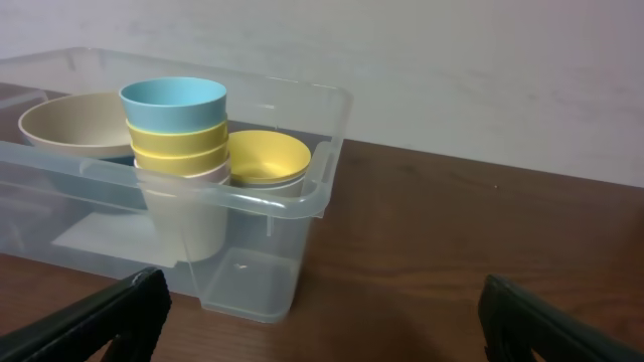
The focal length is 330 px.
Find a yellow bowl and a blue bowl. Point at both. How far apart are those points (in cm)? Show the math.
Yellow bowl: at (166, 144), depth ≈ 22.6 cm
Blue bowl: at (179, 115), depth ≈ 21.8 cm
Difference in the image plane ≈ 2.2 cm
Depth difference = 22.6 − 21.8 = 0.8 cm
Total distance = √(difference in the image plane² + depth difference²) = √(2.2² + 0.8²) = 2.3 cm
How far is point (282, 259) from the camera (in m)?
0.23
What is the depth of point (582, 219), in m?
0.47
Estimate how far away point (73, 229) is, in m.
0.29
